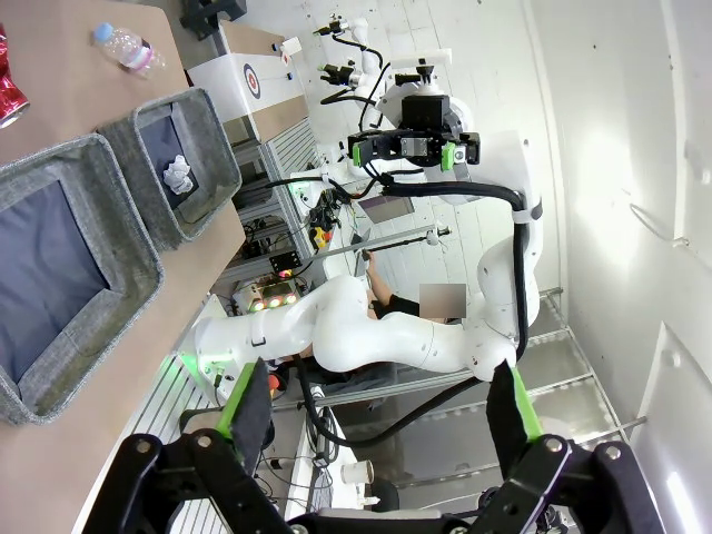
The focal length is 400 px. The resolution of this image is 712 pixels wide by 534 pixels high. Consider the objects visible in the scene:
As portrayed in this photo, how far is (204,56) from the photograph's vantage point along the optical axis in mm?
2438

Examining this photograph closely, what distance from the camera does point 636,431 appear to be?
8.014 feet

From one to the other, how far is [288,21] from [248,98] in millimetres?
1776

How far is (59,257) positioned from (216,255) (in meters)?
0.413

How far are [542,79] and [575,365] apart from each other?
253.3 centimetres

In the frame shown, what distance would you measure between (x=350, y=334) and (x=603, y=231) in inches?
103.33

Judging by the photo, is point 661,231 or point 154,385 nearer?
point 154,385

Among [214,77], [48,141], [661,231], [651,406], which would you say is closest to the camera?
[48,141]

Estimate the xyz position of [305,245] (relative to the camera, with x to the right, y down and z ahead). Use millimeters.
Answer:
(-269, -134, 1971)

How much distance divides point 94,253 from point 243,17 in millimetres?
3184

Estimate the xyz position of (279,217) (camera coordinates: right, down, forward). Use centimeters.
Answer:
(-42.7, -29.3, 210.9)

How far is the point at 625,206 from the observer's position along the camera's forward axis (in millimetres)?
2204

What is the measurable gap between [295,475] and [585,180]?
112.25 inches

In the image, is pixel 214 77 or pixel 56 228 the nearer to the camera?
pixel 56 228

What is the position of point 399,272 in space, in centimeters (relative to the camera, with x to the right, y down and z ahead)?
(36.9, -0.6, 374.5)

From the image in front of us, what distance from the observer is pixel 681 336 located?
1789mm

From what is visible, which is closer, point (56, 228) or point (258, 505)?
point (258, 505)

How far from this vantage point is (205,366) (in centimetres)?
85.4

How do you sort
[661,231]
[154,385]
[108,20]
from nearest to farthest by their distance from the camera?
[108,20], [154,385], [661,231]

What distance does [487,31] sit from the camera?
2.717 metres

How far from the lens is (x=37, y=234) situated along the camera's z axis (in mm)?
364

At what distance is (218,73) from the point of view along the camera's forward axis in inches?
57.10

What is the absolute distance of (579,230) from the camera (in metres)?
3.056
